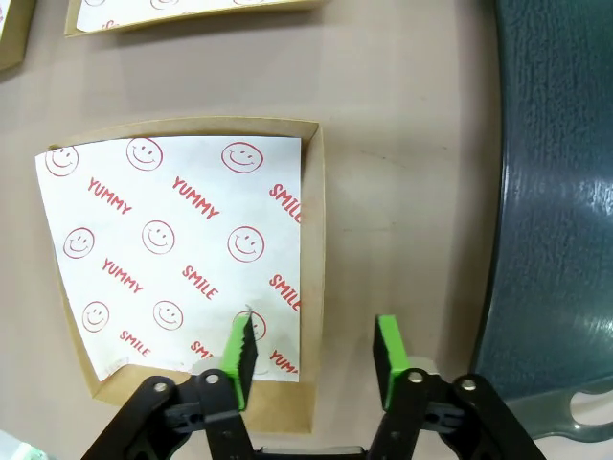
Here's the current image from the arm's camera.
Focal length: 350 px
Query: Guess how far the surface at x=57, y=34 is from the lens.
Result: about 14.5 cm
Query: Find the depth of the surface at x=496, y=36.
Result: about 13.8 cm
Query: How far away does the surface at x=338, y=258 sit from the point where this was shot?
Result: about 16.7 cm
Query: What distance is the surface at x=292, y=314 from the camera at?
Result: about 17.4 cm
